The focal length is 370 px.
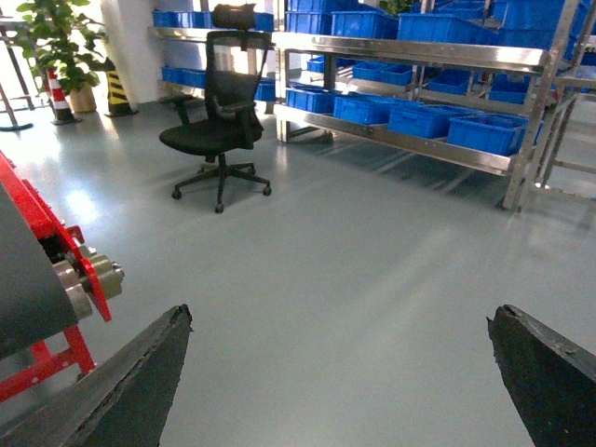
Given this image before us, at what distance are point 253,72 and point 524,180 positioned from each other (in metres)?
1.741

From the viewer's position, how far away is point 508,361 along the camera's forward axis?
0.092 meters

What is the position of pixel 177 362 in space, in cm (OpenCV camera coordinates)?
(-3.1, 3.2, 9.2)

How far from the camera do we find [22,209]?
0.618 metres

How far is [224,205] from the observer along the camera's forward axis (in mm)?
2323

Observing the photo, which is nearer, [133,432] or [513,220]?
[133,432]

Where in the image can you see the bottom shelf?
(411, 142)

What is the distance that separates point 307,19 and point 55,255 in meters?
2.607

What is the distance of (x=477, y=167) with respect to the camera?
2.187 meters

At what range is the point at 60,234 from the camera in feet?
1.861

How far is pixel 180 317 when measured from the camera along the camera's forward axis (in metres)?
0.093

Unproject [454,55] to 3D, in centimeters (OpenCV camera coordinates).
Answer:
(82.6, -96.2, 202.9)

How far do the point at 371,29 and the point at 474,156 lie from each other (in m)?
1.018

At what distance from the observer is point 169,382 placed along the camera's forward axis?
8.9cm

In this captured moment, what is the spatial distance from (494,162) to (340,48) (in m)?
1.248

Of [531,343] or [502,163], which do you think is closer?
[531,343]

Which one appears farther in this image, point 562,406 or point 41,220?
point 41,220

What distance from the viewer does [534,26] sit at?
2161 mm
